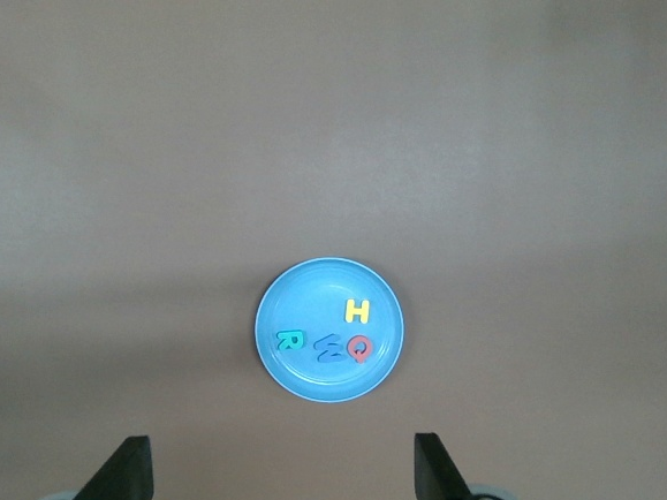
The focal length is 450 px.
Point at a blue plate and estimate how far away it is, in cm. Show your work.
Pixel: (330, 317)
Edge pixels: (256, 330), (403, 330)
Span in pixels = 403 - 256 = 147 px
Physical span: about 19.7 cm
Depth = focal length * physical span / span in pixels = 450 * 19.7 / 147 = 60.3 cm
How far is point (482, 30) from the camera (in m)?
0.57
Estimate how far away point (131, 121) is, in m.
0.58
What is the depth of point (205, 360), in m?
0.62
